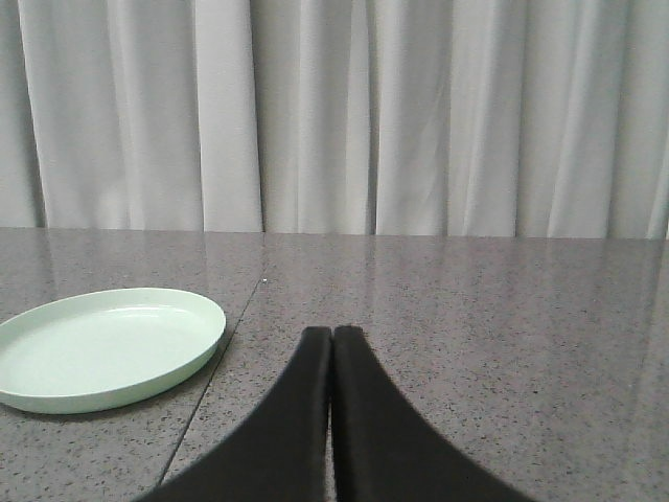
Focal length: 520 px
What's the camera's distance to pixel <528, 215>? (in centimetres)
79.1cm
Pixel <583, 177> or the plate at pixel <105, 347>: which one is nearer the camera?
The plate at pixel <105, 347>
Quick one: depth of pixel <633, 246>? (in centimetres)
73.9cm
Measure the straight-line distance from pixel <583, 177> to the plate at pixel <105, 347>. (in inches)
26.0in
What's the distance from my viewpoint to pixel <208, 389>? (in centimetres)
37.6cm
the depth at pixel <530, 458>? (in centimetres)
31.0cm
